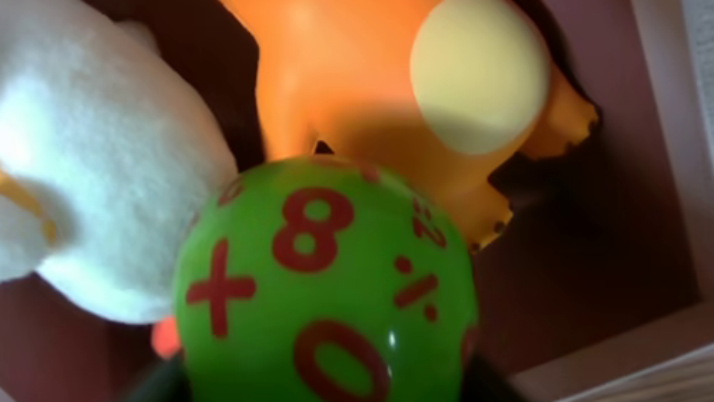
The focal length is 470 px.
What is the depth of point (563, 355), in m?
0.129
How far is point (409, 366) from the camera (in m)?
0.068
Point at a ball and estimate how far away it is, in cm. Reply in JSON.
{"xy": [325, 296], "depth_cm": 6.9}
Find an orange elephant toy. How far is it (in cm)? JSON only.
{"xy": [411, 77], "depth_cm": 11.0}
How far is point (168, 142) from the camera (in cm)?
11.9
